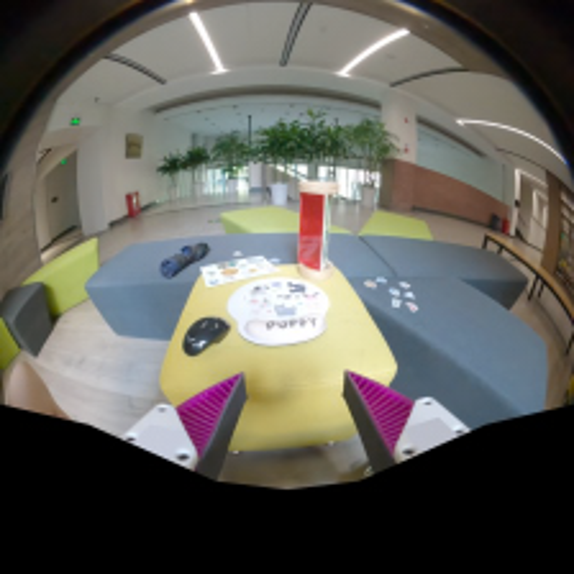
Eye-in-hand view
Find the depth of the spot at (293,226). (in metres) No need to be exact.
1.2 meters.
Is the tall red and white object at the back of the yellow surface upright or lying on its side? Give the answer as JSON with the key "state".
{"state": "upright"}
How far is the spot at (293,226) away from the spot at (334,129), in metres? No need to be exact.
3.5 meters.
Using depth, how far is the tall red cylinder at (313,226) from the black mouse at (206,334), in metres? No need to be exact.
0.4 meters.
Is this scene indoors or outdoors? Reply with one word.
Indoors
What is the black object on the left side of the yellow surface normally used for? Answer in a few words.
Controlling a computer's pointer
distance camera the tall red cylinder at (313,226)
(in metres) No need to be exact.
0.5 meters.
